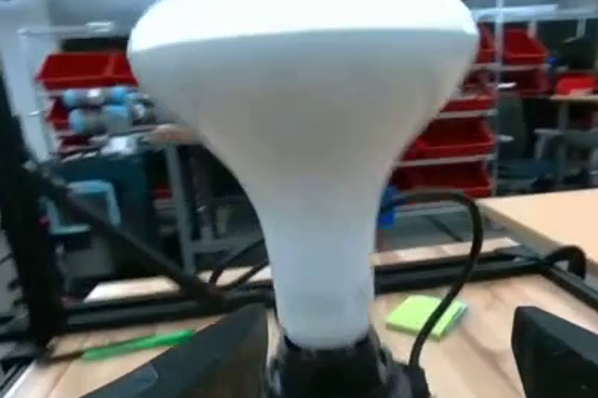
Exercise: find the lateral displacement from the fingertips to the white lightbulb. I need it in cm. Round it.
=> Around 2cm left.
